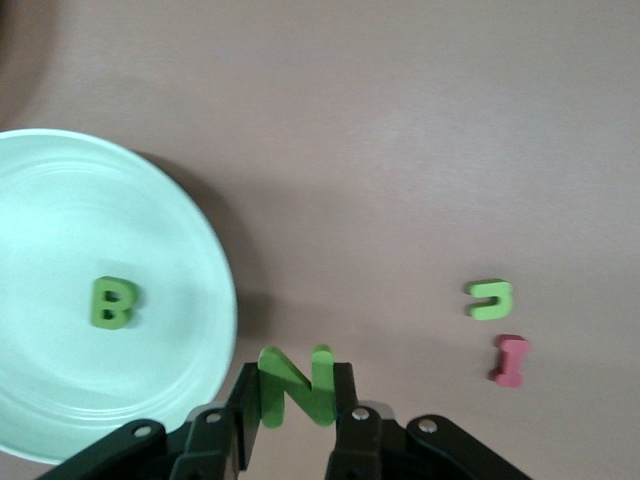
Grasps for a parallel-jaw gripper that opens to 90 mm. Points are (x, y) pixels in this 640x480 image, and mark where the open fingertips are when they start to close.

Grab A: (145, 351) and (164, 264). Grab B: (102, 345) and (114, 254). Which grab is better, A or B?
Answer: B

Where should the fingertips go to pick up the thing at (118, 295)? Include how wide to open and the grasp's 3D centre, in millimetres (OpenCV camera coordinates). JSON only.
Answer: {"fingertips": [[80, 297], [152, 307]], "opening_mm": 46, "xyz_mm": [-126, 38, 237]}

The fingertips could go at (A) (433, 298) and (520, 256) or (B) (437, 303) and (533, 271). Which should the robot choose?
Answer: B

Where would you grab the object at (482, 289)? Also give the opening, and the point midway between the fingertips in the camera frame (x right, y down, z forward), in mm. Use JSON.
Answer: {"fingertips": [[451, 303], [524, 292]], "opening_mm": 46, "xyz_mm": [104, 35, 241]}

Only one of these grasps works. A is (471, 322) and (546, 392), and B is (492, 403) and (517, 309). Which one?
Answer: B

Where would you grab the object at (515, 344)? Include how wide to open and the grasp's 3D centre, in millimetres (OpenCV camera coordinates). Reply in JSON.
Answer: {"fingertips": [[492, 409], [526, 304]], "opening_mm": 74, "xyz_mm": [120, 75, 248]}

